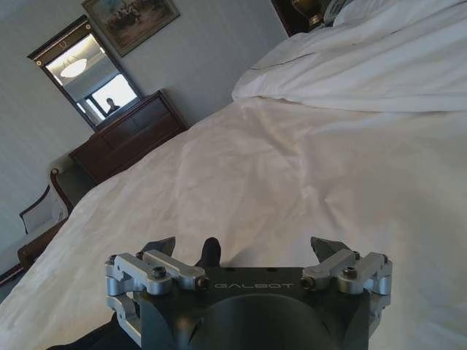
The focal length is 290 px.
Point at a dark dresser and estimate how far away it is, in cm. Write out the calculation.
Pixel: (153, 122)
Edge pixels: (83, 168), (173, 108)
Size in pixels = √((173 - 83)² + (168 - 108)²) = 108 px
Actual size ≈ 115.1 cm
Distance = focal length · actual size / size in pixels = 290 · 115.1 / 108 = 309.1 cm
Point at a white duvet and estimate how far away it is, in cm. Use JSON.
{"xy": [270, 174], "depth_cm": 53.2}
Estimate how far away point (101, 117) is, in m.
3.284
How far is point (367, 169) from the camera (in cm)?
37.0
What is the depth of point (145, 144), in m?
3.023
